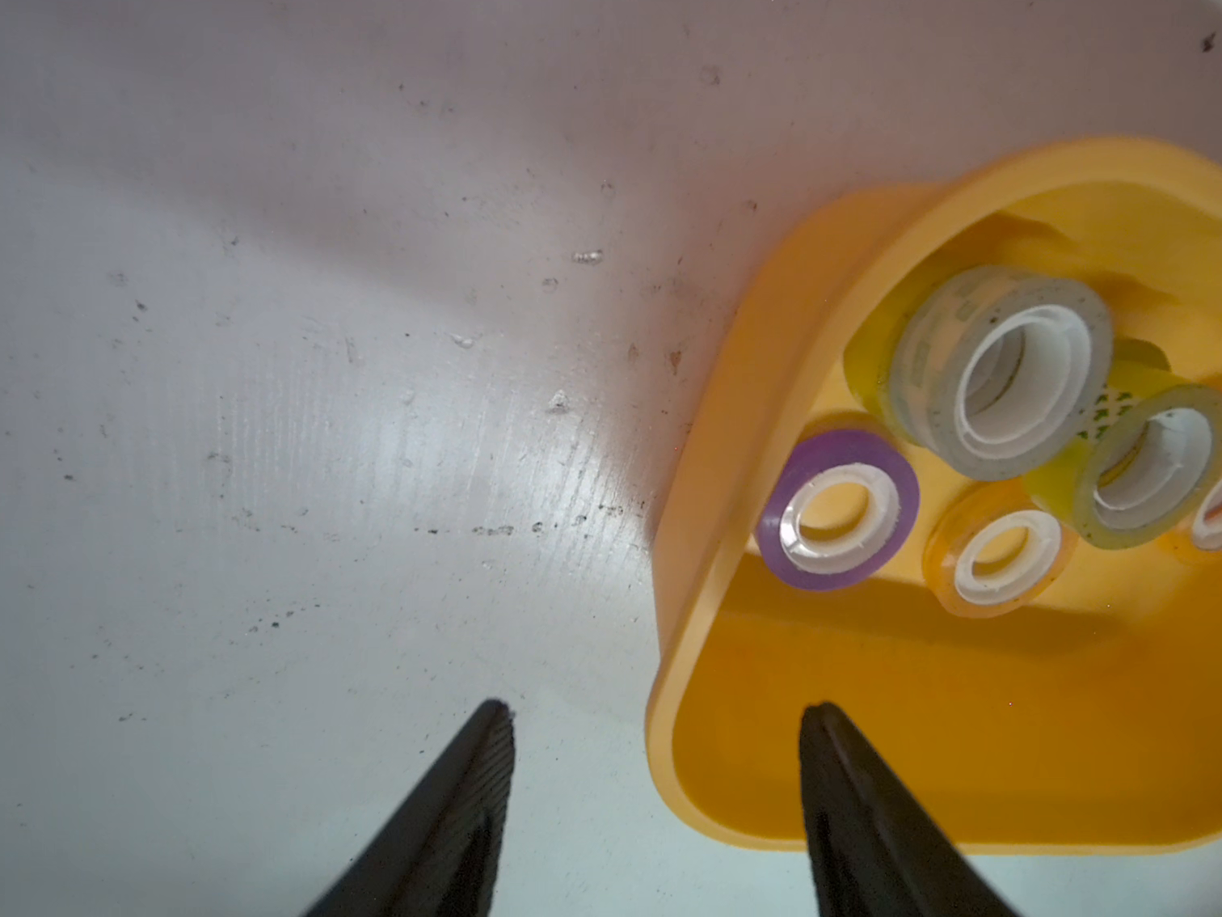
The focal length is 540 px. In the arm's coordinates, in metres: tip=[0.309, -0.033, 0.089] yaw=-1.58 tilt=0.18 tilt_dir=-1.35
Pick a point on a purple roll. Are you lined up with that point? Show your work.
Purple roll: at (848, 457)
Spot straight below the gripper: (605, 493)
Offset right in the picture ~ 0.072 m
Offset up in the picture ~ 0.010 m
Picture right, in the arm's axes = (cos(yaw), sin(yaw)) = (cos(-1.58), sin(-1.58)) = (-0.009, -1.000)
Picture up, in the arm's axes = (-sin(yaw), cos(yaw)) = (1.000, -0.009)
Move = offset right * picture right + offset up * picture up = 0.072 * (-0.009, -1.000) + 0.010 * (1.000, -0.009) = (0.009, -0.072) m
Goal = tip + move = (0.309, -0.033) + (0.009, -0.072) = (0.318, -0.105) m
Length of the move = sqrt(0.009**2 + (-0.072)**2) = 0.073 m
Lined up (within 0.02 m)? 0.073 >= 0.02, so no
